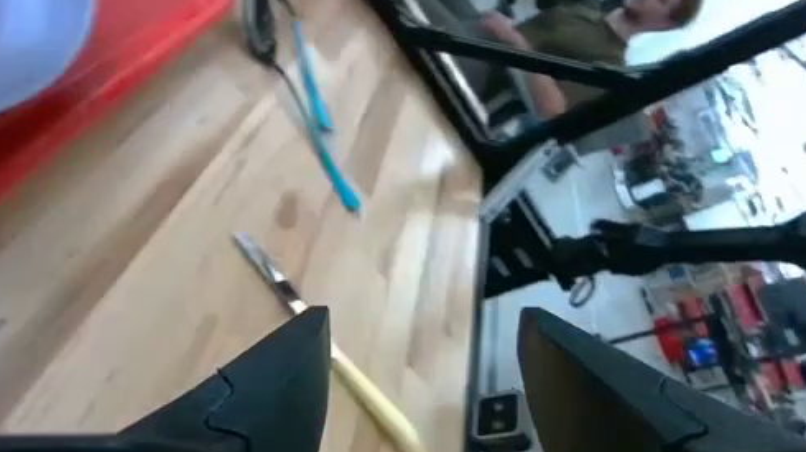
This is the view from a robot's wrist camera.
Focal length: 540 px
- Where does the yellow-handled knife sit laterally compared with the fingertips (millimetres)?
- 1 mm left.
- Depth to the yellow-handled knife, please. [millimetres]
- 385 mm.
